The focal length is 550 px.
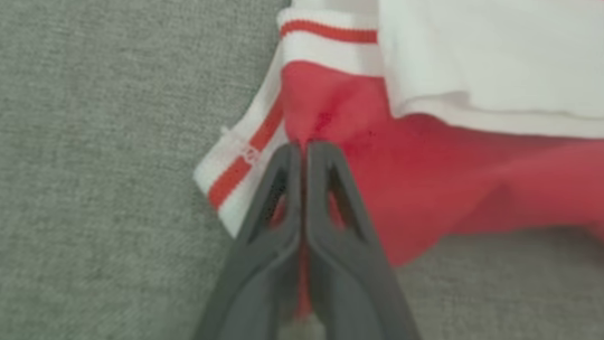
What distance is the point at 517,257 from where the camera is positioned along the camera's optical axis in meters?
0.13

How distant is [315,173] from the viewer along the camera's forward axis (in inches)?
3.75

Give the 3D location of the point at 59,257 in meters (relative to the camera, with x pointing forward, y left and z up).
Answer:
(0.105, 0.047, -0.017)

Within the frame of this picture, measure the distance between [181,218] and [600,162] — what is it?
0.10 m

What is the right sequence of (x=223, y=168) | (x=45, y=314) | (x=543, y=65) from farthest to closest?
(x=543, y=65), (x=223, y=168), (x=45, y=314)

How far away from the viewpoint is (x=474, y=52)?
149mm

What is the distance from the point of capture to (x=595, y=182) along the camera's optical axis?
0.13 meters

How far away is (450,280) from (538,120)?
5.1cm

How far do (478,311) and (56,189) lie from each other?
95 millimetres

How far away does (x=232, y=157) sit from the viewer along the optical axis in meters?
0.12

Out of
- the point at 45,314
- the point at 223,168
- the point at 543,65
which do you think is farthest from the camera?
the point at 543,65

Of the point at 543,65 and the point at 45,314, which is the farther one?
the point at 543,65

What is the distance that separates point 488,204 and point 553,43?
0.07 meters

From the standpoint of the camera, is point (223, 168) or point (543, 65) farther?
point (543, 65)

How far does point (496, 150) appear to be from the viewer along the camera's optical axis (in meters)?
0.13

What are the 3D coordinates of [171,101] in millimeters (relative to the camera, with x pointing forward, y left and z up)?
(130, 31, 17)

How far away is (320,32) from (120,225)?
0.07 metres

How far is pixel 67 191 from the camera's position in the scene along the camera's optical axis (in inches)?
4.41

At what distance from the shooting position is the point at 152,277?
0.11m

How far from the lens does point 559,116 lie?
0.14m

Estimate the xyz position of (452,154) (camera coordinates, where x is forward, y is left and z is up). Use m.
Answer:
(0.132, -0.037, 0.004)

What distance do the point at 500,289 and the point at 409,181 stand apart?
1.31 inches
